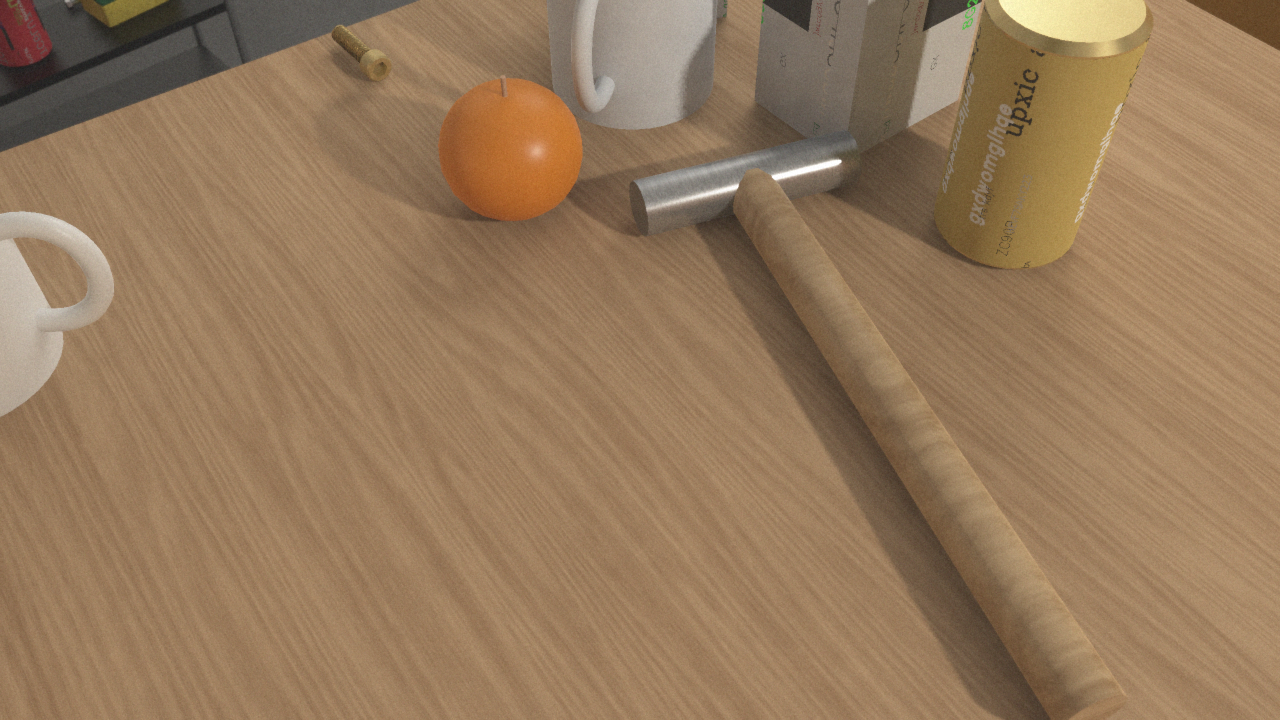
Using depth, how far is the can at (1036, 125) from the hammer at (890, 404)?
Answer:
13.1 cm
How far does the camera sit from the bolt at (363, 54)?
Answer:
63.7 cm
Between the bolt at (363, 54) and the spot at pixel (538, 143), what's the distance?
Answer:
17.1 cm
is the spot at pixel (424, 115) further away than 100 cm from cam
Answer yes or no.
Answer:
no
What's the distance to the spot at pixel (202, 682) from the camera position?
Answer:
40.8 cm
